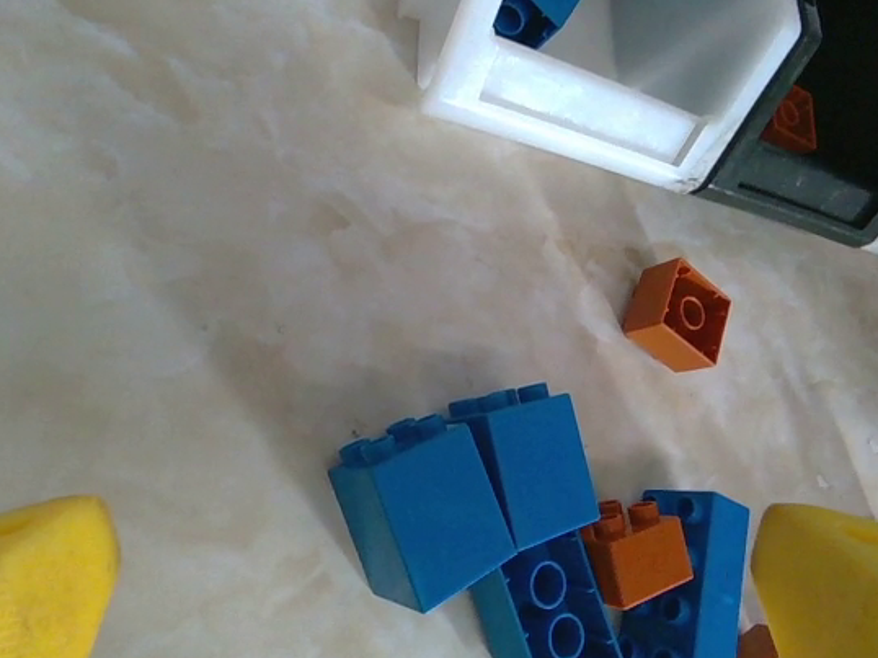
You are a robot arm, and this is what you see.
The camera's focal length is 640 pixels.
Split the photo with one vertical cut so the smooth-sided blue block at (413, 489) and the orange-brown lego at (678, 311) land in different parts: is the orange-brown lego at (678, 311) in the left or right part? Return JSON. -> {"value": "right"}
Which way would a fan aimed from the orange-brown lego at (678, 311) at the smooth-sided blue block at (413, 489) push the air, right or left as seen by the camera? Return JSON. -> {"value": "left"}
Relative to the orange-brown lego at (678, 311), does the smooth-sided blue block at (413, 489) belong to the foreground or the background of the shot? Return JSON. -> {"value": "the foreground"}
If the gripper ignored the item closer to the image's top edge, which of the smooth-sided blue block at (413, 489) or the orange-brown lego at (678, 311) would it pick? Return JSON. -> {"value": "the smooth-sided blue block"}
